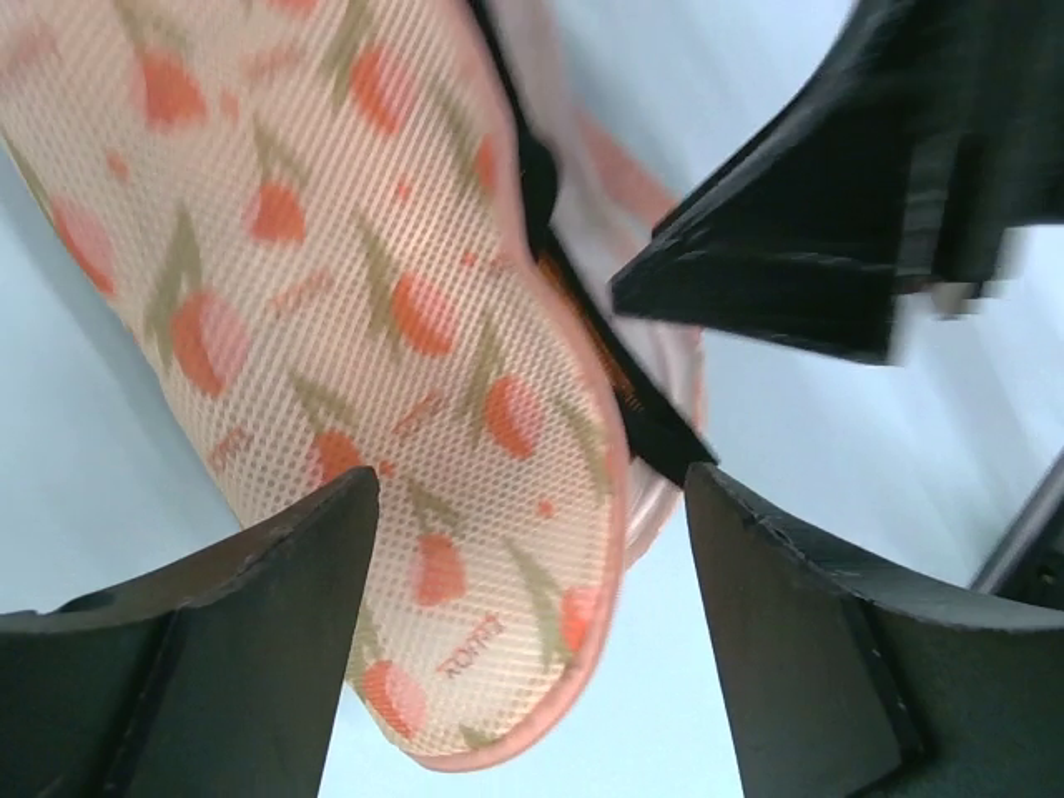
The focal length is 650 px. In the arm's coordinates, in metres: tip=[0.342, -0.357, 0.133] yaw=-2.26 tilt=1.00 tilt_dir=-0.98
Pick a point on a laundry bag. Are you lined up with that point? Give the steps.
Laundry bag: pixel (383, 333)
Where the gripper would land if it went straight down: (451, 469)
Gap right in the picture ≈ -0.021 m
Gap up in the picture ≈ 0.044 m
Picture right, in the arm's axes = (cos(yaw), sin(yaw)) = (cos(-2.26), sin(-2.26)) = (-0.636, -0.772)
Picture up, in the arm's axes = (-sin(yaw), cos(yaw)) = (0.772, -0.636)
Move = gap right × picture right + gap up × picture up = -0.021 × (-0.636, -0.772) + 0.044 × (0.772, -0.636) = (0.047, -0.012) m
New position = tip + move = (0.342, -0.357) + (0.047, -0.012) = (0.389, -0.369) m
Length of the move = √(0.047² + (-0.012)²) = 0.049 m
Lined up (within 0.02 m)? 0.049 ≥ 0.02, so no
